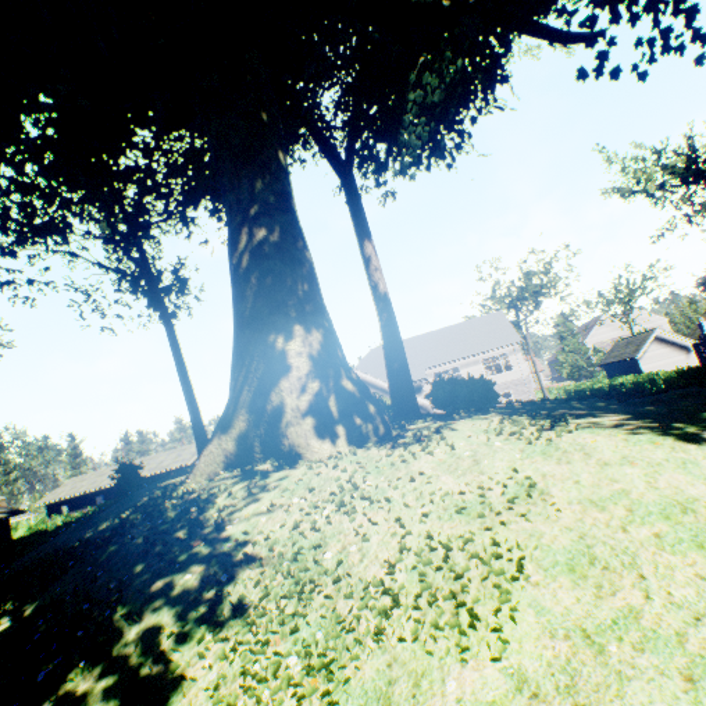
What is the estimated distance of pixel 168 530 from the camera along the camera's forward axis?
24.9 feet

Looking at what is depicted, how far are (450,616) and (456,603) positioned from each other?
0.11m

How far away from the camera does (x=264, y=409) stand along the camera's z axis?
9278 mm

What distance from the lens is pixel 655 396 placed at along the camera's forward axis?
9.67m

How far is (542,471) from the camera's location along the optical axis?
6.28 meters

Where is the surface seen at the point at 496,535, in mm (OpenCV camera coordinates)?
(1578, 2018, 5017)

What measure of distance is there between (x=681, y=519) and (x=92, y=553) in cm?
917

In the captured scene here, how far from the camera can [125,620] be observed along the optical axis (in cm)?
549

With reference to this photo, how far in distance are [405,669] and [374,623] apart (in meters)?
0.51

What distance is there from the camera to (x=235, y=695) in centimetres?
382

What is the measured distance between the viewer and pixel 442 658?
3.61 meters

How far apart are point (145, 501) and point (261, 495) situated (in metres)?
4.23

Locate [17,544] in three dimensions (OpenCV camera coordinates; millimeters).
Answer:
(-17428, 9883, 22571)

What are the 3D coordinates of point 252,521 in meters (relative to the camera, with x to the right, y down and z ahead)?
(-1.57, 2.60, 6.85)

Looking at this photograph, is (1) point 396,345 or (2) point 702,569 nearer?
(2) point 702,569

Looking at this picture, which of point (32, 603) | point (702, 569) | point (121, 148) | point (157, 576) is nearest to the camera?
point (702, 569)

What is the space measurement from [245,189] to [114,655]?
858 cm

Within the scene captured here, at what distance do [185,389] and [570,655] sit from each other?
71.6 feet

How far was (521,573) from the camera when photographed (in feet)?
14.2

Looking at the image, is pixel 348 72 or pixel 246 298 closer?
pixel 246 298

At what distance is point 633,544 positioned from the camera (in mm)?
4478

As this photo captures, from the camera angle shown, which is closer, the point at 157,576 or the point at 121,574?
the point at 157,576

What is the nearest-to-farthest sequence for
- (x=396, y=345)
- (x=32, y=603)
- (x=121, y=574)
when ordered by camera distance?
1. (x=121, y=574)
2. (x=32, y=603)
3. (x=396, y=345)
